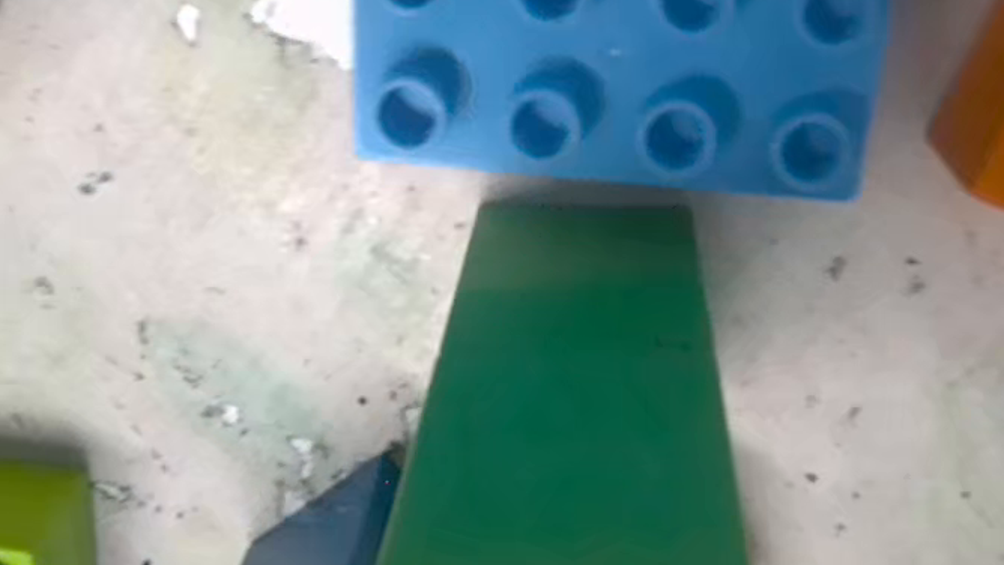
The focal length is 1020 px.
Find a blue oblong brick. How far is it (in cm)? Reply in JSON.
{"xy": [622, 56], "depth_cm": 12.2}
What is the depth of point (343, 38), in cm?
14.4
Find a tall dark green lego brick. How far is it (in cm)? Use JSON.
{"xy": [562, 480], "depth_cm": 9.5}
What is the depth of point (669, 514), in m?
0.09
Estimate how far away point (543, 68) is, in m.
0.12
